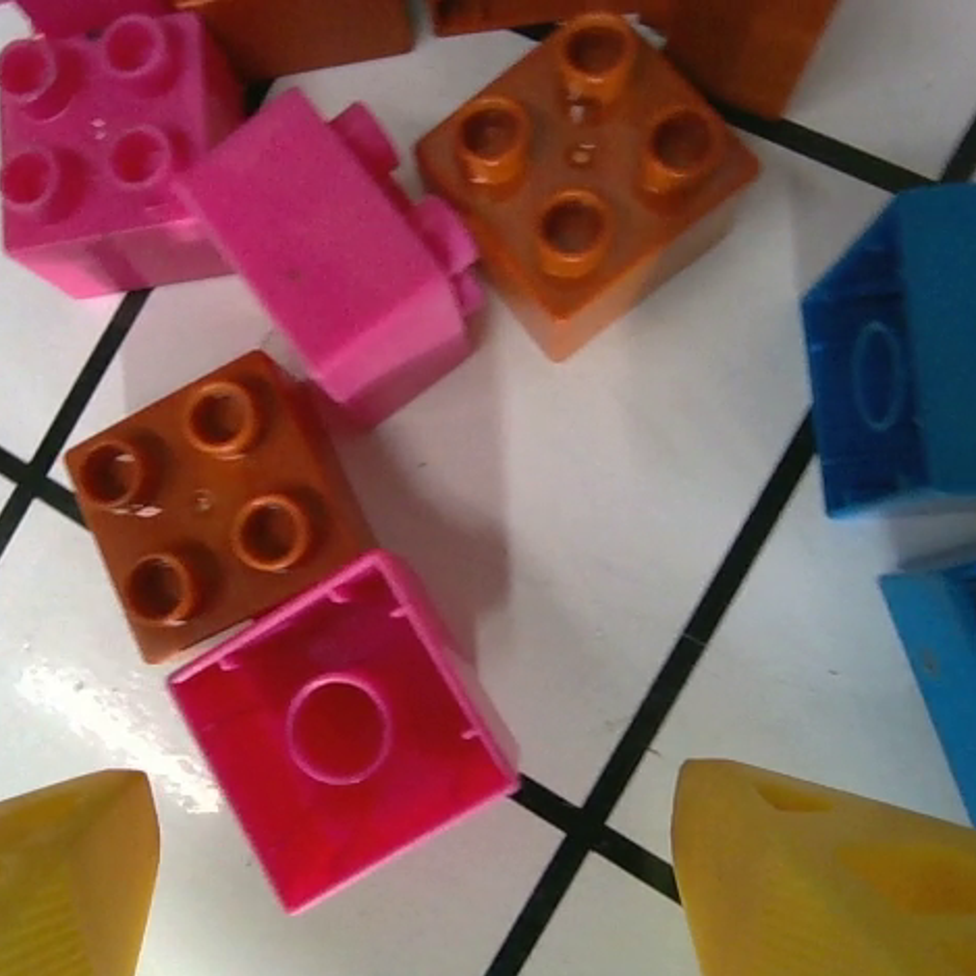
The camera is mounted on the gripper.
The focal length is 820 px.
<question>Reading the photo row by row from the top, which of the orange-brown brick @ (219,507) or the small blue plastic brick @ (929,322) would you reach first?</question>
<answer>The small blue plastic brick</answer>
<question>Viewing this image upside down (turned, not mirrored), which side of the pink brick @ (343,725) is the small blue plastic brick @ (929,322) on, left or right?</question>
<answer>Left</answer>
<question>For a person standing where the camera is and facing the same way, which hand, right or left, is nearer to the small blue plastic brick @ (929,322)?</question>
<answer>Right</answer>
<question>A scanner reads this picture one horizontal line at a time, beginning with the bottom line. Which of the pink brick @ (343,725) or the orange-brown brick @ (219,507) does it reach first?</question>
<answer>The pink brick</answer>
